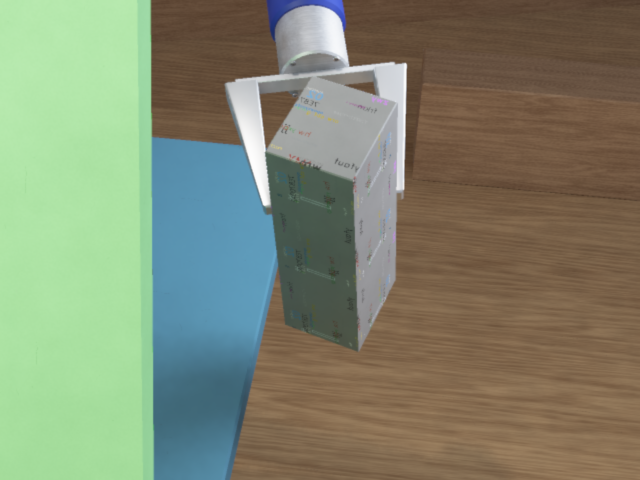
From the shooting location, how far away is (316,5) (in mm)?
1001

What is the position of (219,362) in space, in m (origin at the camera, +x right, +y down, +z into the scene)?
(-0.081, 0.099, 1.010)

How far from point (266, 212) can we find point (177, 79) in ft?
8.787

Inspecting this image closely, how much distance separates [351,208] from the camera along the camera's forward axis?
816 mm

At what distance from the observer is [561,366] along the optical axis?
2.433m

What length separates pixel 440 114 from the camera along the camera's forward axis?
2987 millimetres

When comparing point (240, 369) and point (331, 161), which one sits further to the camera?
point (240, 369)

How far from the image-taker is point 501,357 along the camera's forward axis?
8.027 ft

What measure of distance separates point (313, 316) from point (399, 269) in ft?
5.807

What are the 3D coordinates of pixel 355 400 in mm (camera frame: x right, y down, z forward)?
(65, 295, 2298)

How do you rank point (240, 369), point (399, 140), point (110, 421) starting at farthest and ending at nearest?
point (240, 369), point (399, 140), point (110, 421)

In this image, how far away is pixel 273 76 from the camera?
3.223 feet

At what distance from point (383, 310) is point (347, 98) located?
175.3 cm

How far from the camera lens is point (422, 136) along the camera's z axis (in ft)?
9.905

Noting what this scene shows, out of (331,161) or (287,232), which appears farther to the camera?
(287,232)

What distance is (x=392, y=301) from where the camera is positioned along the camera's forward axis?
2598 mm

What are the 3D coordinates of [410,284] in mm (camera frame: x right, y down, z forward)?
(193, 95, 2660)

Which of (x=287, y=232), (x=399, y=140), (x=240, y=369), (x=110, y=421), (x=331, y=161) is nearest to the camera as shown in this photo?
(x=110, y=421)

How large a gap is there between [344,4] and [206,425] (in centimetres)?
312.7

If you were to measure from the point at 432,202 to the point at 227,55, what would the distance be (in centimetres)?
101.4

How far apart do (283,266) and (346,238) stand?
0.081 m

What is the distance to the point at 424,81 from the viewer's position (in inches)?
116.58
